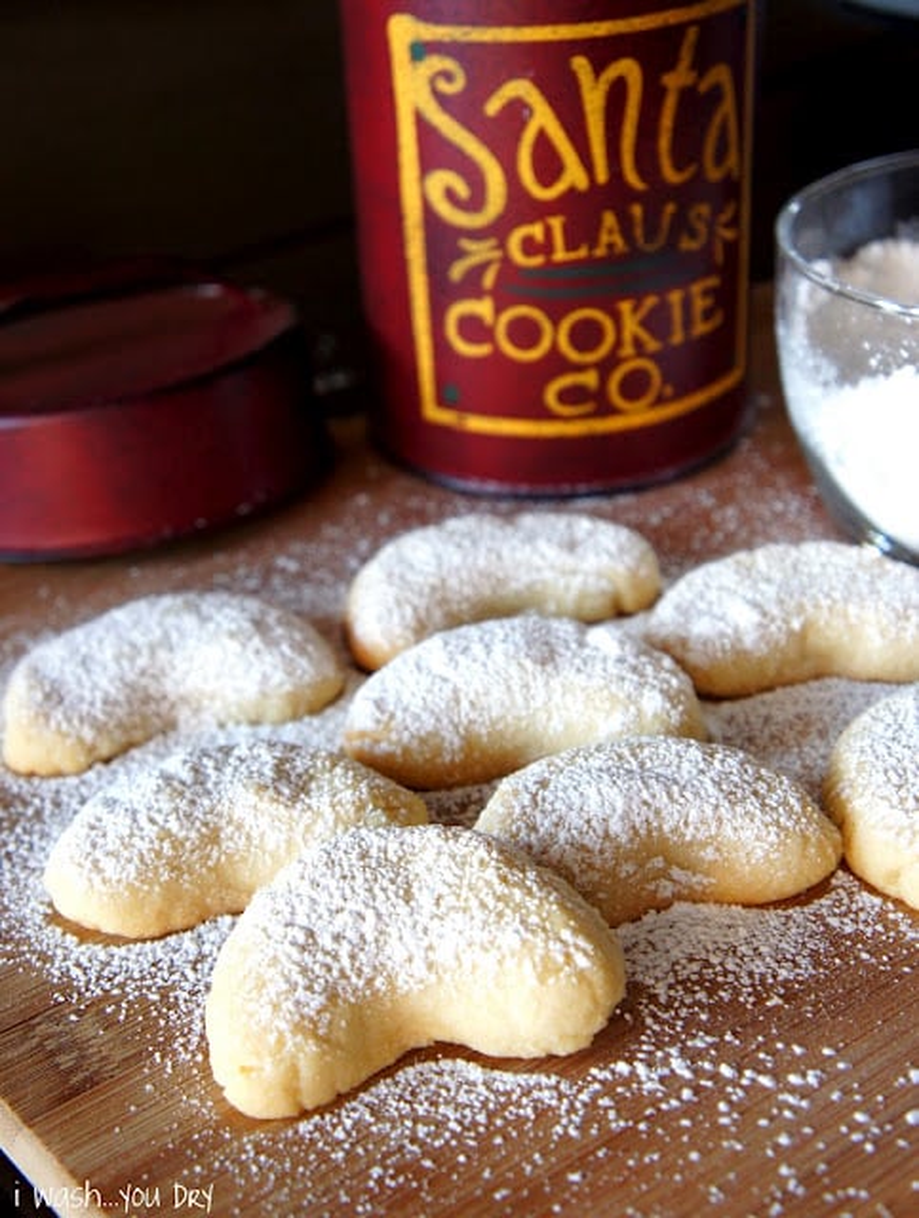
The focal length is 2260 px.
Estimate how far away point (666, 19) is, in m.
0.43
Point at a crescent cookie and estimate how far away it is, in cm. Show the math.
Location: (400, 965)
Endpoints: (206, 1007), (602, 923)
Apparent size = sqrt((602 - 206)**2 + (1007 - 923)**2) = 405 px
Physical size ~ 6.0 cm
Distance from the camera = focal length * physical size / apparent size = 2260 * 6.0 / 405 = 33.5 cm
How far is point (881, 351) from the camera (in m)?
0.42
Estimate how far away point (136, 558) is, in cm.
47.4
